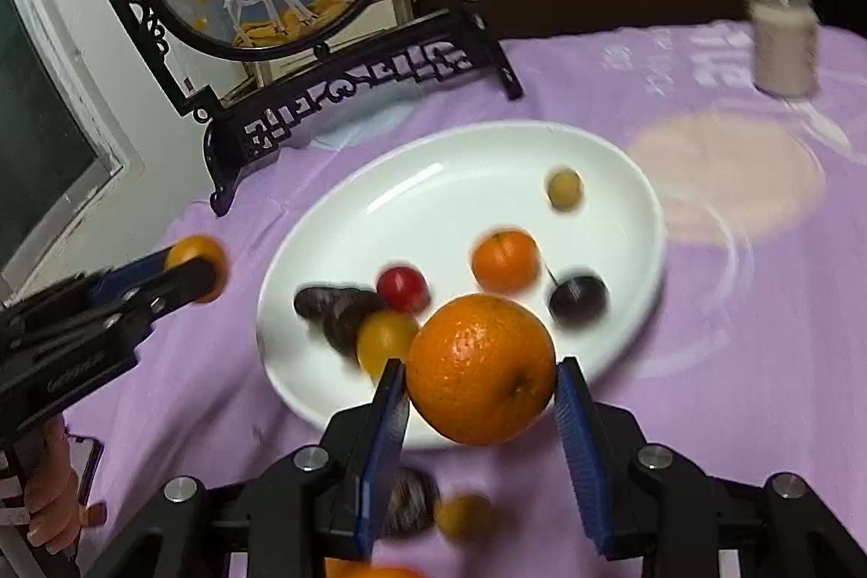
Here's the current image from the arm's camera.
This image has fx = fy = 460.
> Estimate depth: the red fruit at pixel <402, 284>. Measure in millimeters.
about 258 millimeters
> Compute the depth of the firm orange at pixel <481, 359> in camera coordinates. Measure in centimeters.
about 10.6 centimeters
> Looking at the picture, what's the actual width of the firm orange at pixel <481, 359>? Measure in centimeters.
about 3.8 centimeters
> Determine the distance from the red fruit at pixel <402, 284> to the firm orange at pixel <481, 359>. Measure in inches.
about 6.3 inches
